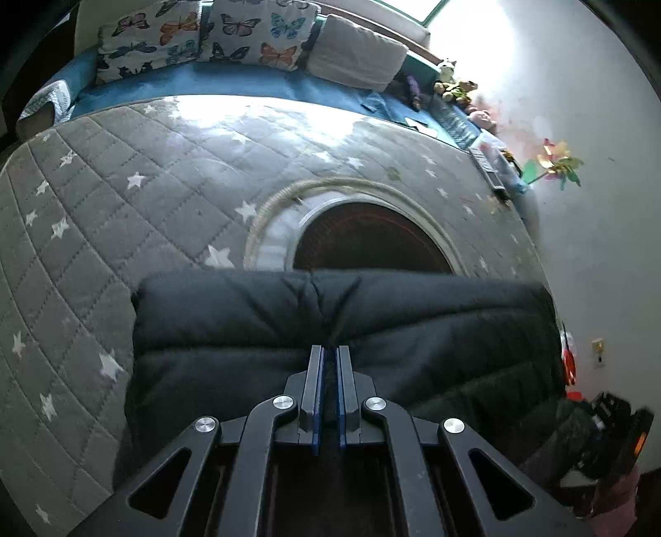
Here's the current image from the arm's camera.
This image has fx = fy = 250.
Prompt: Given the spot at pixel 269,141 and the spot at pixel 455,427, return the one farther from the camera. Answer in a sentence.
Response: It's the spot at pixel 269,141.

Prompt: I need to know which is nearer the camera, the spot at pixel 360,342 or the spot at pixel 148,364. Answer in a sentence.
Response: The spot at pixel 148,364 is nearer.

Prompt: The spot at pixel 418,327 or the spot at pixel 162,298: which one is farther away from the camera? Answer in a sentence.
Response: The spot at pixel 418,327 is deeper.

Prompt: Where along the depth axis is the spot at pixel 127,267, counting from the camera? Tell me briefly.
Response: Maybe 0.159 m.

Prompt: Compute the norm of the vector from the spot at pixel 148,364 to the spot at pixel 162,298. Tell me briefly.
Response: About 0.043 m apart.

